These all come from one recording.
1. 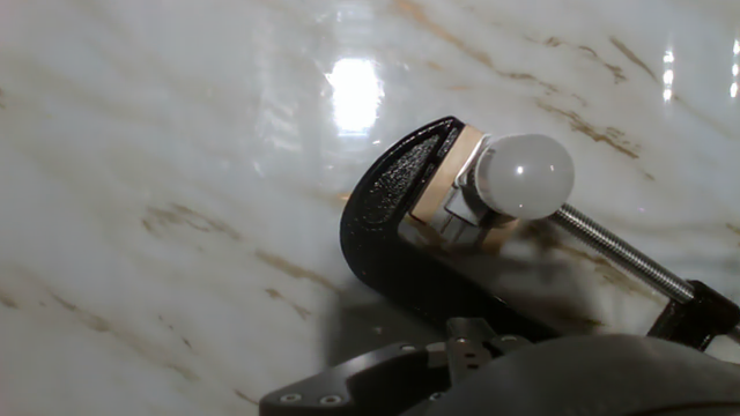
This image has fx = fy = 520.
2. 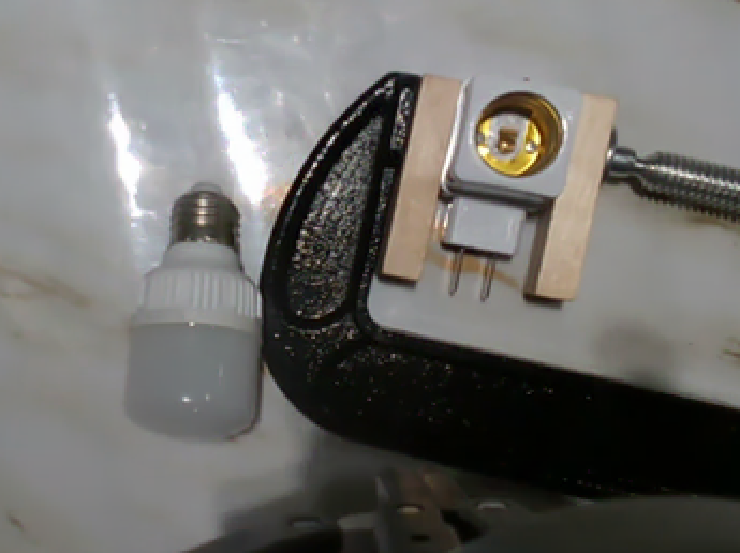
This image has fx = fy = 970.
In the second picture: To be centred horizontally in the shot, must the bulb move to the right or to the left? right
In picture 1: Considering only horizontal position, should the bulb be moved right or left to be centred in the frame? left
